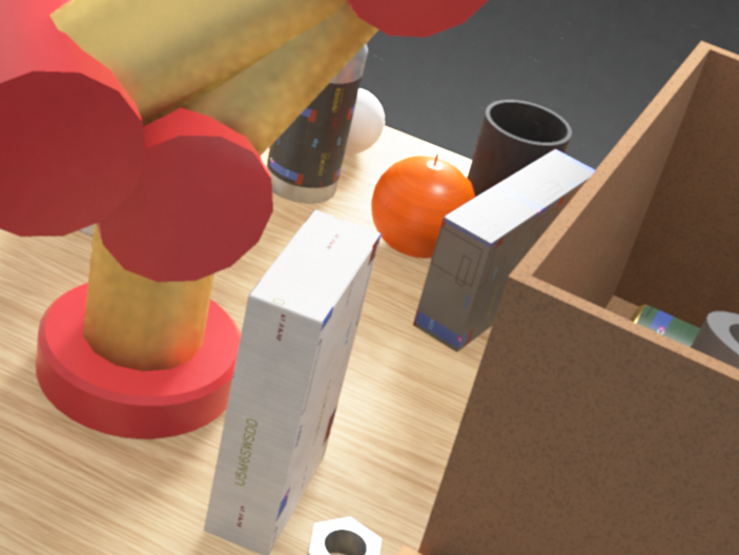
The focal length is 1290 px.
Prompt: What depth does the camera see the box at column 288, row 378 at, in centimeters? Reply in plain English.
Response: I'd say 65.6 centimeters.

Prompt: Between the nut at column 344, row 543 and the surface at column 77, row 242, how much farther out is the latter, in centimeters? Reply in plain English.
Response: Around 19.7 centimeters, I think.

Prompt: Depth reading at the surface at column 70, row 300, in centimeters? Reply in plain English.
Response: Somewhere near 82.1 centimeters.

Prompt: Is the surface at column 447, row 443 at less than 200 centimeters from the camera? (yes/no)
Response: Yes.

